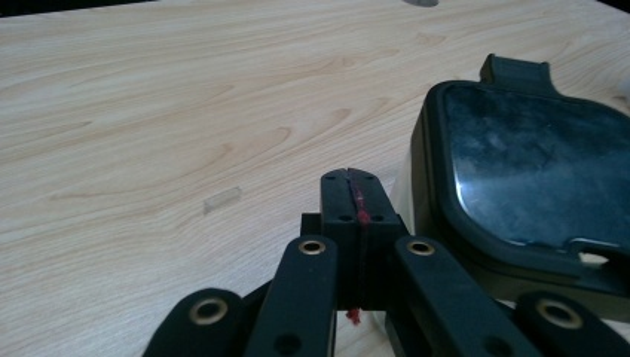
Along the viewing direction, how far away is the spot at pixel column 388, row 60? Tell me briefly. Looking through the camera, the spot at pixel column 388, row 60 is about 29.4 centimeters away.
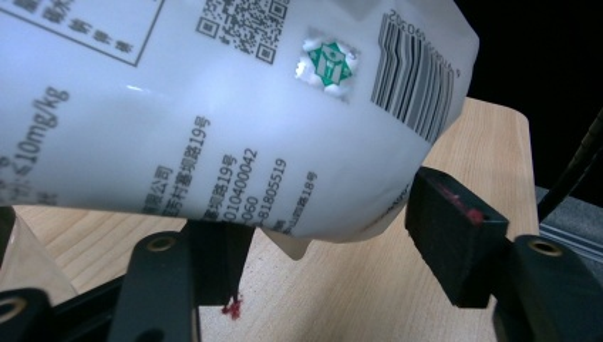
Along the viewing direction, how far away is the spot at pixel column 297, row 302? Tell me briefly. Looking through the camera, the spot at pixel column 297, row 302 is about 15.4 centimeters away.
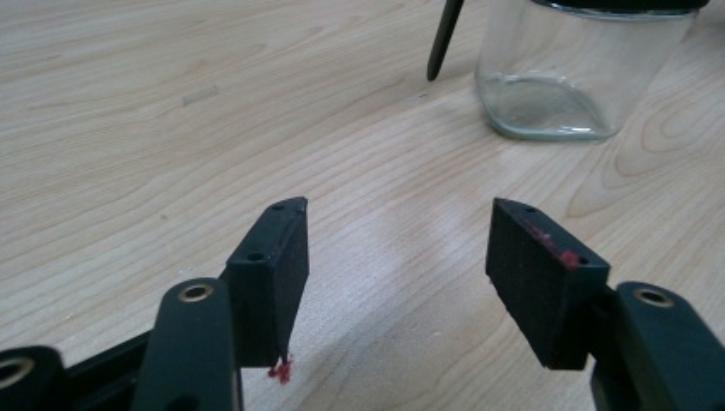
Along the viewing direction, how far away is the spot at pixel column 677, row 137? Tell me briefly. Looking through the camera, the spot at pixel column 677, row 137 is about 20.3 centimeters away.
